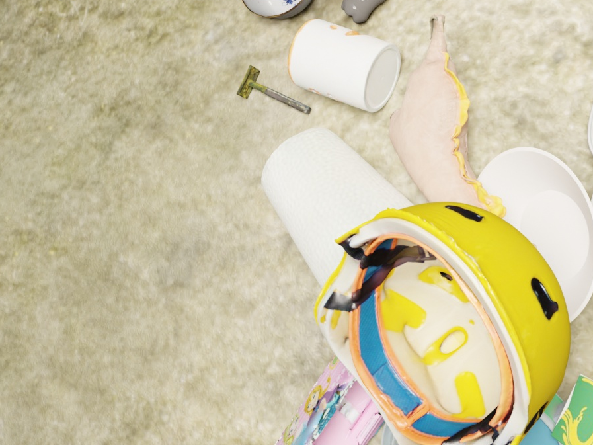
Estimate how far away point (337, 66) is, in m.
0.660
